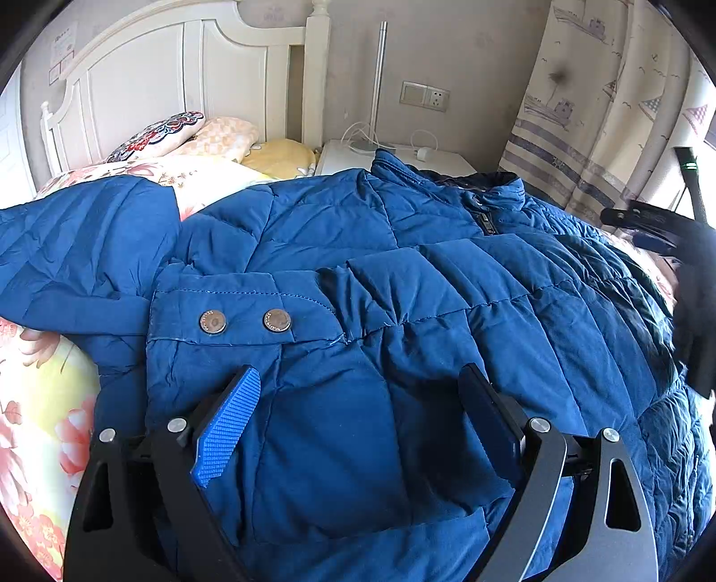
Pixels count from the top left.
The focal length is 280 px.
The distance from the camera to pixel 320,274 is 15.3 centimetres.
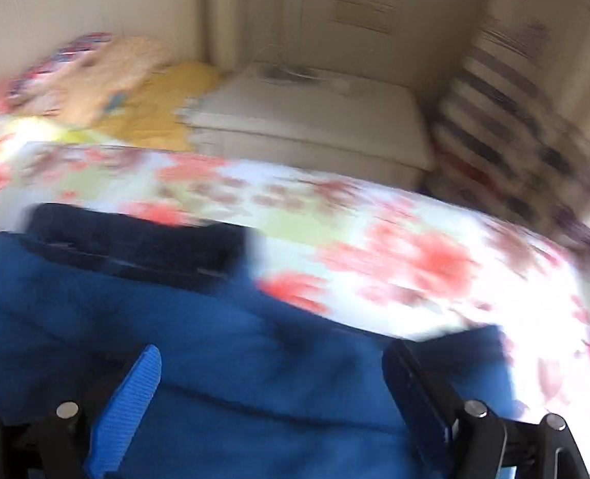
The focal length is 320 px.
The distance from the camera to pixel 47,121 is 33.8 centimetres.
